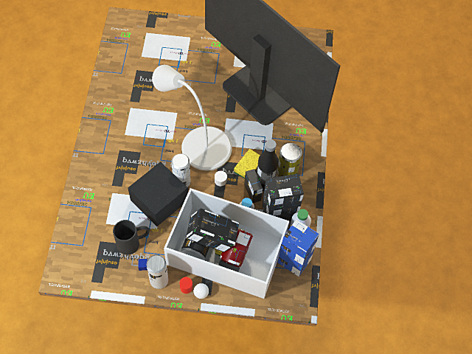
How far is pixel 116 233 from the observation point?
2.094 metres

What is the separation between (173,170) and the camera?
2.150 metres

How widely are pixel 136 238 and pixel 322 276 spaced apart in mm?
1045

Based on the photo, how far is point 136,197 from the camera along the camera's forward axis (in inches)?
84.20

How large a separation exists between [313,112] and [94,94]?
72.7 centimetres

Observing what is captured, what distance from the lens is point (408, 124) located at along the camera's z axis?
127.84 inches

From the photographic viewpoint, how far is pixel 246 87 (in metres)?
2.414

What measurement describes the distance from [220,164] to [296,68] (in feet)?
1.244

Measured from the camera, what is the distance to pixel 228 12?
2.247 metres

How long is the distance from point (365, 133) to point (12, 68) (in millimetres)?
1617

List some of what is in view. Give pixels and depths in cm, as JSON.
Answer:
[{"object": "monitor", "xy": [272, 62], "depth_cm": 222.2}, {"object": "can", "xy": [157, 271], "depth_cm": 196.7}]

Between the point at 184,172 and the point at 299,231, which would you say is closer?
the point at 299,231

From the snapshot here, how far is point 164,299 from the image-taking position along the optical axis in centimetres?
206.8

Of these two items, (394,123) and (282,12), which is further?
(282,12)

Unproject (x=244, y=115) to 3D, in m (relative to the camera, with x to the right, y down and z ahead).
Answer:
(0.028, -0.200, 2.373)

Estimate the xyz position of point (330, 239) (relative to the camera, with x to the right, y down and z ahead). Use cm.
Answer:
(38.5, 25.3, 296.9)

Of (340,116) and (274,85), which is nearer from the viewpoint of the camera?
(274,85)

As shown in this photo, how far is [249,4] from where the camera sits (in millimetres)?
2119
